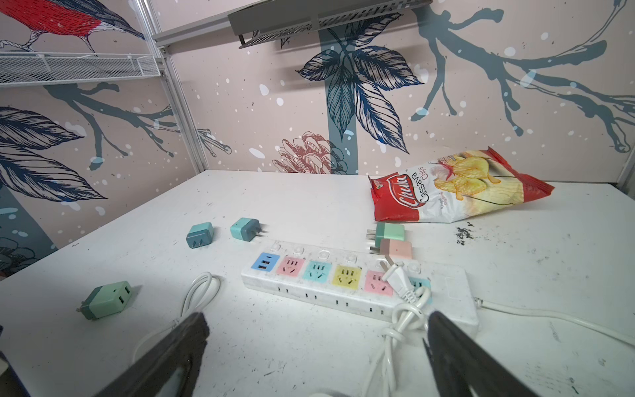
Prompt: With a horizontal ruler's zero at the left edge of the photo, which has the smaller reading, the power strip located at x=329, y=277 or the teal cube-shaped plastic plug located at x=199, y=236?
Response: the teal cube-shaped plastic plug

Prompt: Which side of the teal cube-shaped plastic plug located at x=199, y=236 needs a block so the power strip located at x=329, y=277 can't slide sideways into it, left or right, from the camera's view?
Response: right

